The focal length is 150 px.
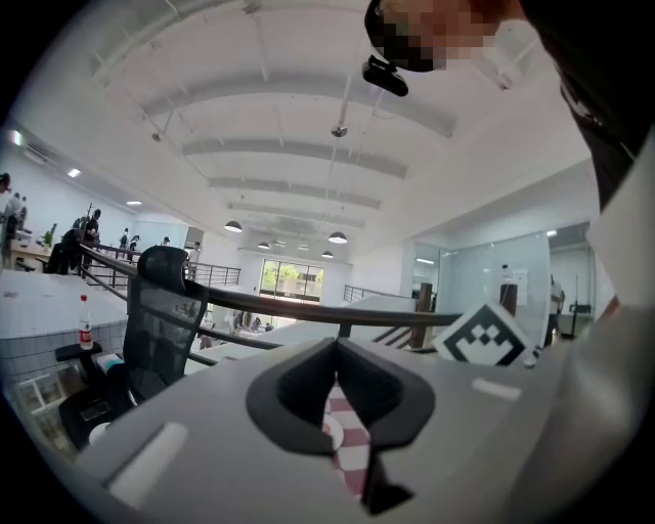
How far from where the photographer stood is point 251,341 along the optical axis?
657 mm

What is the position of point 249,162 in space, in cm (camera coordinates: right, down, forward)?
(-199.7, -242.7, 310.5)

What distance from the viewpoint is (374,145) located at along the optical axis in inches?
97.62

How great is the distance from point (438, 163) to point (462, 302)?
3254 mm

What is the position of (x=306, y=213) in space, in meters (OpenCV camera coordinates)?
(-0.866, -1.688, 5.172)

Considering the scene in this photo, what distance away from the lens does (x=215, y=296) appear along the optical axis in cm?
61.2

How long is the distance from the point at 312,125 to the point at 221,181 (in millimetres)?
3259

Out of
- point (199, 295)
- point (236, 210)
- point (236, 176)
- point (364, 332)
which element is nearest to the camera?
point (199, 295)

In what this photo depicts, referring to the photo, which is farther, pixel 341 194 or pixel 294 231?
pixel 294 231

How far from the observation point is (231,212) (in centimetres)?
497.0

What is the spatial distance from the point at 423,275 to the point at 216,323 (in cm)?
760.2

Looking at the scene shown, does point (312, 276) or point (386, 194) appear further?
point (312, 276)

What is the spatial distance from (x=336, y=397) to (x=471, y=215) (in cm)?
271.5

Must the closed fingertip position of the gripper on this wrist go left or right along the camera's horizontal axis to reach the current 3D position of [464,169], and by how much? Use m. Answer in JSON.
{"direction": "right", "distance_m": 1.941}

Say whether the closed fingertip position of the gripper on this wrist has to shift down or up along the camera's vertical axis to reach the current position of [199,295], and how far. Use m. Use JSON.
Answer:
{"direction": "down", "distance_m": 0.078}

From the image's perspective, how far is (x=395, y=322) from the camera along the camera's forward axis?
732 millimetres

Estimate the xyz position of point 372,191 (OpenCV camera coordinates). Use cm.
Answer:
(112.6, -195.7, 401.0)

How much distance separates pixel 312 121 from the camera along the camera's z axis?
2.092 meters

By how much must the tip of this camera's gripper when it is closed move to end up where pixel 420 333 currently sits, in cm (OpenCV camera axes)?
(145.0, 112.1, 210.1)

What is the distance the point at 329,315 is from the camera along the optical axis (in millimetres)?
684

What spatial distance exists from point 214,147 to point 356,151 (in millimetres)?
3153

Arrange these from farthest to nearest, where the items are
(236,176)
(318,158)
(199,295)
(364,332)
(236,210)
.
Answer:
(236,210), (236,176), (318,158), (364,332), (199,295)

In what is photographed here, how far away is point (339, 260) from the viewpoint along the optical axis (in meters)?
6.028

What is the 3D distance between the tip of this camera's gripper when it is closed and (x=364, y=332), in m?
2.314

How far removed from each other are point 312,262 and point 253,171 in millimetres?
3593

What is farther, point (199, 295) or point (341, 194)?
point (341, 194)

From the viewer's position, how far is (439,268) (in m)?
3.663
